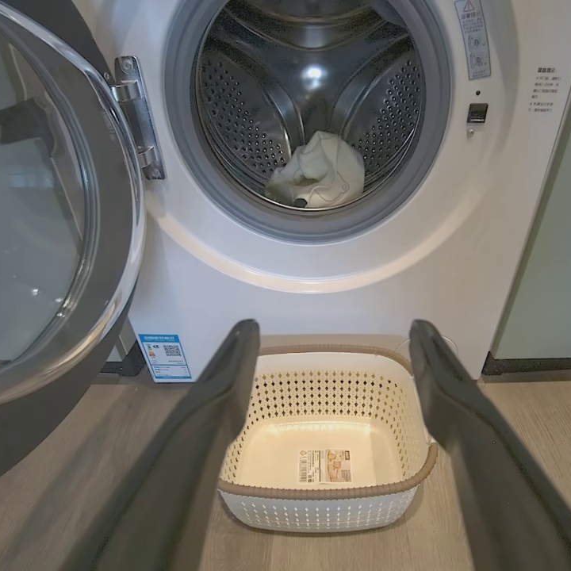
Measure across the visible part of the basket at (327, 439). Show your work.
Physical size: about 25.2 cm
Edge pixels: (327, 346), (327, 531)
Apparent size = 531 - 346 = 185 px
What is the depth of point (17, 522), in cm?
55.4
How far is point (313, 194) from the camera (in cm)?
63.2
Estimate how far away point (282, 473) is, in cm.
59.7
